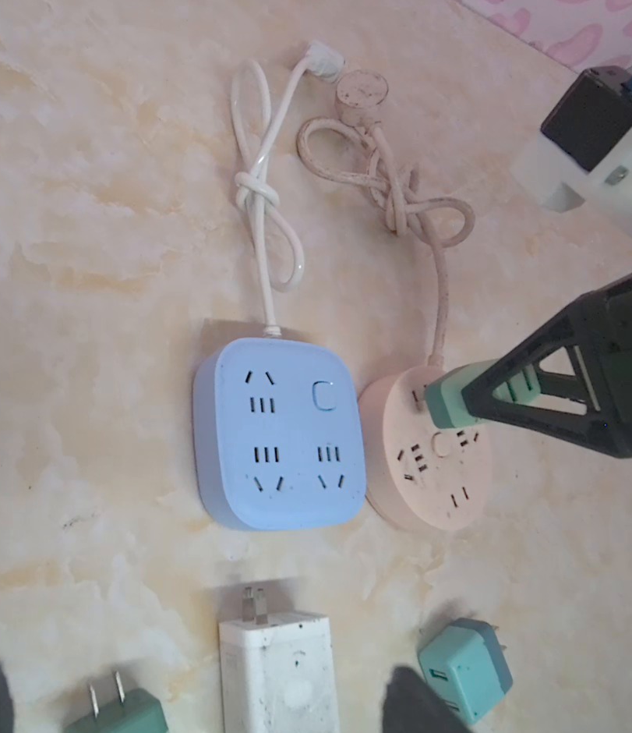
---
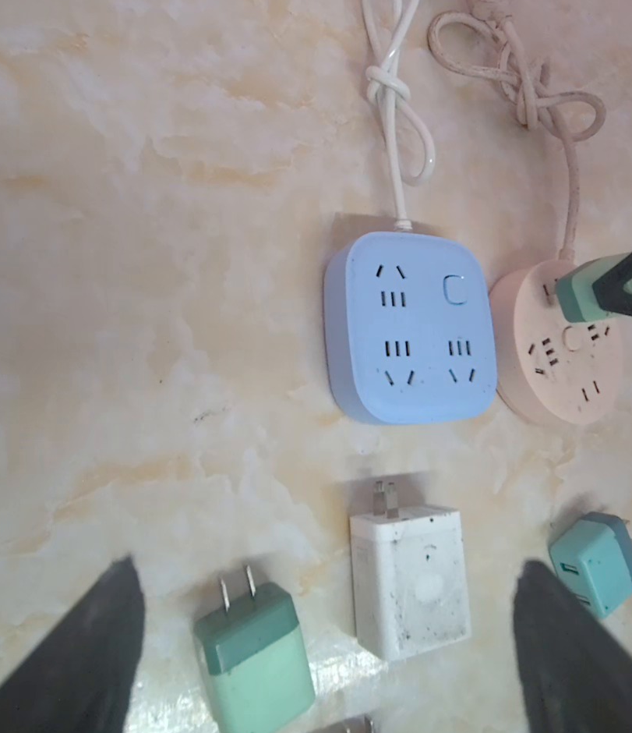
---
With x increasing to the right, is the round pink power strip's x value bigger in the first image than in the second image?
no
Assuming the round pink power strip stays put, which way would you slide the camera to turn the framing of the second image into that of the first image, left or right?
right
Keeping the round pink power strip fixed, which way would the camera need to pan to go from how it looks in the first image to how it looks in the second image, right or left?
left
